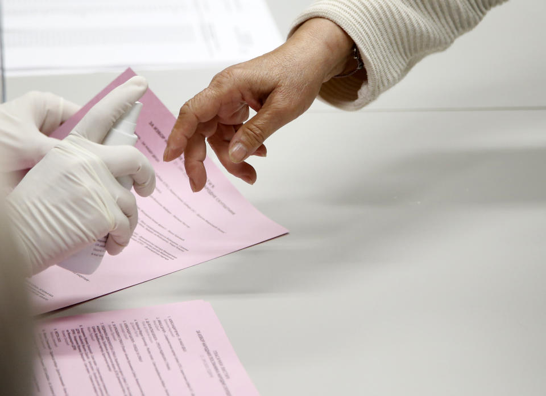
Input: Let's figure out how wide the white spray nozzle is. Answer in cm.
Output: 2.2 cm
Input: Let's figure out how wide the pink paper on table @ (161, 219) is. Answer in cm.
Output: 20.2 cm
Input: Let's figure out how wide the sweater cuff is. Answer in cm.
Output: 9.8 cm
Input: Let's figure out how wide the white latex glove @ (81, 188) is. Answer in cm.
Output: 8.6 cm
Input: Tell me the distance from the viewpoint to the white latex glove @ (81, 188). Answer in cm.
Output: 67.0 cm
Input: What would a ruler say the spray bottle is, lengthwise? Answer in cm.
Output: 14.0 cm
Input: I want to know how far the sweater cuff is from the camera. Answer in cm.
Output: 83.1 cm
